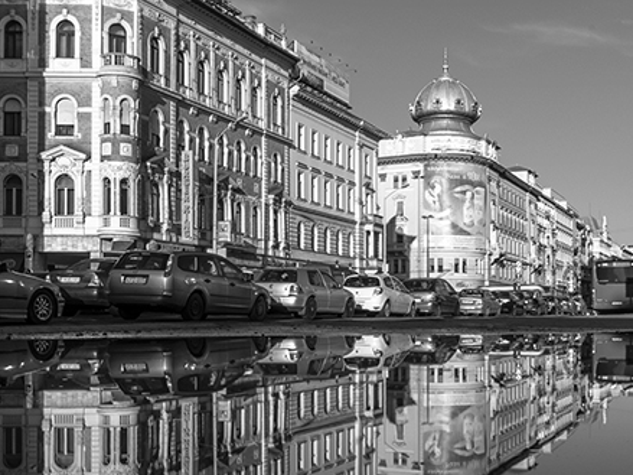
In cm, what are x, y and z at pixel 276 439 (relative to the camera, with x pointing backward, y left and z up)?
(-511, 20, -102)

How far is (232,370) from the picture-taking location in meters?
8.87

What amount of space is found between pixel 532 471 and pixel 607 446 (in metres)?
0.91

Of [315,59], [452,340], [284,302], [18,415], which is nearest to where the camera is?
[18,415]

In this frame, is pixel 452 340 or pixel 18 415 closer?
pixel 18 415

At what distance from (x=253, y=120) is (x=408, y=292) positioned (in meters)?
24.0

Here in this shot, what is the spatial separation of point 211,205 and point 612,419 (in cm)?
4812

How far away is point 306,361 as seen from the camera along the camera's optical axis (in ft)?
33.8

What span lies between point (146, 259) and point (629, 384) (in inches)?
583

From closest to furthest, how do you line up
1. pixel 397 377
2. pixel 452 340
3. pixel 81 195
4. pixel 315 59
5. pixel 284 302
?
pixel 397 377 → pixel 452 340 → pixel 284 302 → pixel 81 195 → pixel 315 59

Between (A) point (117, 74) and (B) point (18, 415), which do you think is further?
(A) point (117, 74)

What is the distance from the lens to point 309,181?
6738cm

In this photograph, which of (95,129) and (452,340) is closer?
(452,340)

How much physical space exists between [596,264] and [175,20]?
2817 cm

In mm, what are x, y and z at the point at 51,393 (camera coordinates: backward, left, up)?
(-6732, 1697, -1010)

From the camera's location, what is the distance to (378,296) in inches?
1281

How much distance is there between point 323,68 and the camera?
76477 millimetres

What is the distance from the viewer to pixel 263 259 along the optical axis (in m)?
58.8

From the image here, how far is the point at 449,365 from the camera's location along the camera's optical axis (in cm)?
974

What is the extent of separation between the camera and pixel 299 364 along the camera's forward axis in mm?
9880

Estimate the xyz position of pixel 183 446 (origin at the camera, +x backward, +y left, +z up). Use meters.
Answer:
(-4.71, 0.61, -0.96)

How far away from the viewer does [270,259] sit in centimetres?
5986

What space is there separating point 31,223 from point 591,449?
43.1 meters
